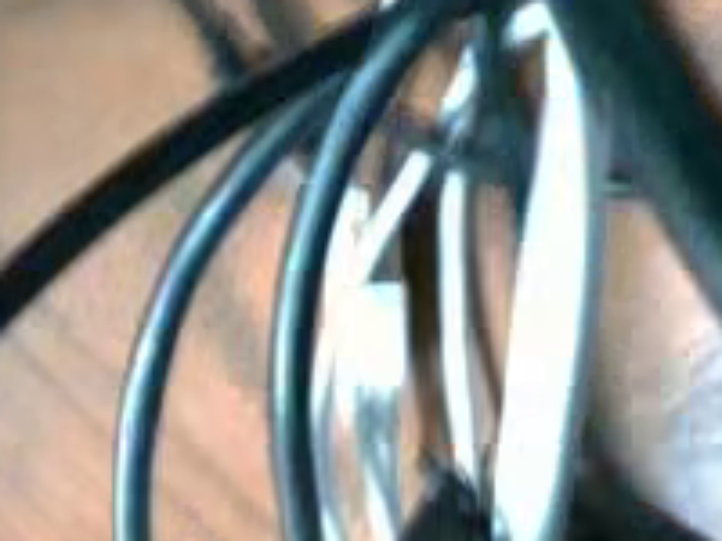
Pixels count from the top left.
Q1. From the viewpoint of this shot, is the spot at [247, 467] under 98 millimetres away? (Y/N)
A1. N

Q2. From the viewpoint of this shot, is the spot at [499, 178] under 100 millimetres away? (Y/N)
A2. N

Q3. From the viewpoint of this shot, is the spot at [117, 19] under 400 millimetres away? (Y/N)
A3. Y

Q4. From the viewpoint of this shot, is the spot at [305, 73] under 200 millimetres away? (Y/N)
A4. Y

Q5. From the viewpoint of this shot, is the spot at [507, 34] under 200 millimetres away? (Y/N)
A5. Y

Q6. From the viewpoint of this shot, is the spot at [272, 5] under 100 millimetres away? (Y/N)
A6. N

